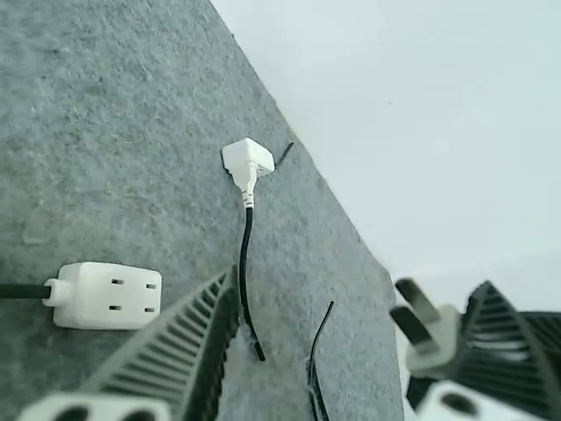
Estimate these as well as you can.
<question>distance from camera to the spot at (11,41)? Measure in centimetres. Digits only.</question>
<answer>19</answer>
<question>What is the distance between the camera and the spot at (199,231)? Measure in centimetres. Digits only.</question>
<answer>28</answer>
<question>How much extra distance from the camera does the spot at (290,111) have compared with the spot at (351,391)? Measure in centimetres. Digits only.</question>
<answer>8</answer>
